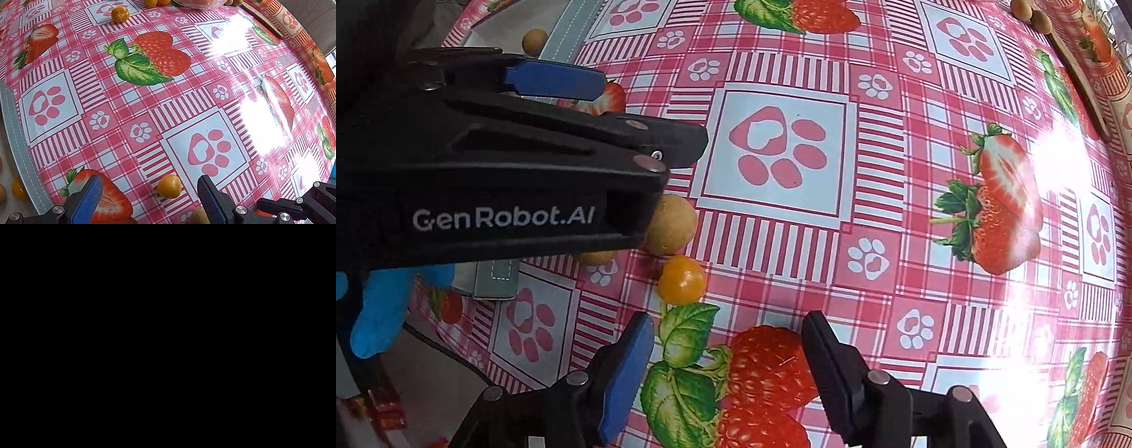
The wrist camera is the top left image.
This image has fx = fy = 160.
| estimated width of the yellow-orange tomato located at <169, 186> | 21 millimetres |
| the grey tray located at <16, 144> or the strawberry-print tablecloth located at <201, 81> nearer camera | the grey tray |
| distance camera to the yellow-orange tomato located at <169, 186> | 122 millimetres |
